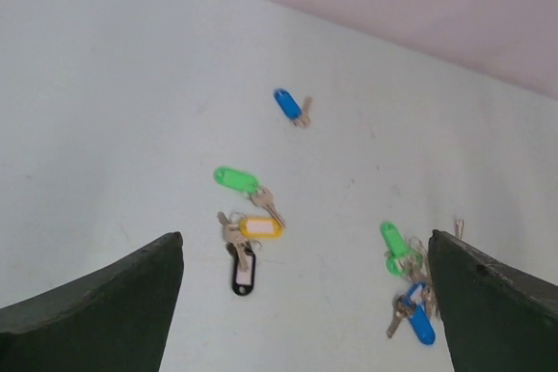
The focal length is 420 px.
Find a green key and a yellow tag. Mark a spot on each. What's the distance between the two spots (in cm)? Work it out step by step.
Green key: at (231, 177), depth ≈ 45.9 cm
Yellow tag: at (260, 227), depth ≈ 44.4 cm
Offset in the image plane ≈ 6.4 cm
Depth offset = 45.9 − 44.4 = 1.5 cm
Distance = √(offset in the image plane² + depth offset²) = √(6.4² + 1.5²) = 6.6 cm
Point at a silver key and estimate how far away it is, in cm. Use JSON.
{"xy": [263, 197], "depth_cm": 46.6}
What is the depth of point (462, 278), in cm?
11.8
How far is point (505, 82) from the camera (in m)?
0.764
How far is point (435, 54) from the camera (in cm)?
71.1
